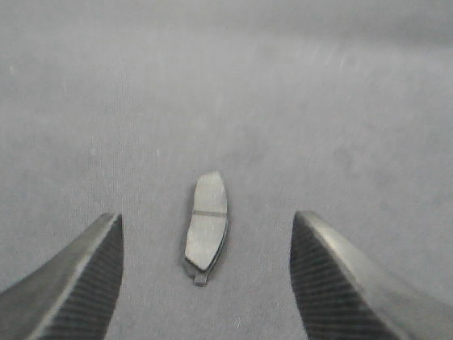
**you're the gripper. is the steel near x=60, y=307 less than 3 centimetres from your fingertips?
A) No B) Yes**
A

